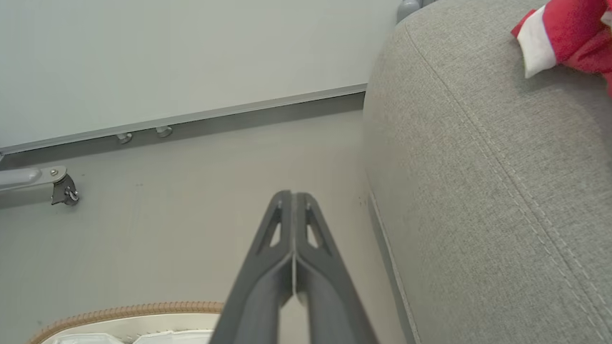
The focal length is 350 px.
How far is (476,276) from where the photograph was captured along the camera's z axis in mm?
226

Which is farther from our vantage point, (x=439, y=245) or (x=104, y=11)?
(x=104, y=11)

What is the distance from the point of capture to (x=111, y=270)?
0.596 m

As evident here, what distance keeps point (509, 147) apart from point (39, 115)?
0.867 meters

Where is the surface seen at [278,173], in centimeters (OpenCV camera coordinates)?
(-5.7, 0.4, 70.9)

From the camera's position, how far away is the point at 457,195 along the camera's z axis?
9.97 inches

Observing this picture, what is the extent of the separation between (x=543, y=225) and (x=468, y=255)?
0.161 ft

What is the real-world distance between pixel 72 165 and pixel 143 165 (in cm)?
20.0

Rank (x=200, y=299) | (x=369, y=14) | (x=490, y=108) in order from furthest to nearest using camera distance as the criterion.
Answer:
(x=369, y=14), (x=200, y=299), (x=490, y=108)

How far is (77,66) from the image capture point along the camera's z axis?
2.137ft

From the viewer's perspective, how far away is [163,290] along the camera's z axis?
1.835 feet

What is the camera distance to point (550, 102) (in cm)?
23.9

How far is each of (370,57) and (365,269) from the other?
0.416 m

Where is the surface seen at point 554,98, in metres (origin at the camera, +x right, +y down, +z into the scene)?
(0.164, -0.049, 0.240)

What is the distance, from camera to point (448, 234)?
254 millimetres

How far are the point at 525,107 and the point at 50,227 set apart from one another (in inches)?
32.44

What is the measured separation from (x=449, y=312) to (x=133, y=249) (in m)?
0.558

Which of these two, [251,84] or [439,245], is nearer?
[439,245]

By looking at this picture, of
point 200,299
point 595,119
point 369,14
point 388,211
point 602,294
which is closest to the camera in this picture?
point 602,294

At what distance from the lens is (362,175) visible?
679 millimetres

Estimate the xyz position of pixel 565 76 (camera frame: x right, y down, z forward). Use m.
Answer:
(0.176, -0.065, 0.246)

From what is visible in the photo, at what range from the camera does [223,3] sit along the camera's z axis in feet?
1.985

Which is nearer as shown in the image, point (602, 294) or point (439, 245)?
point (602, 294)
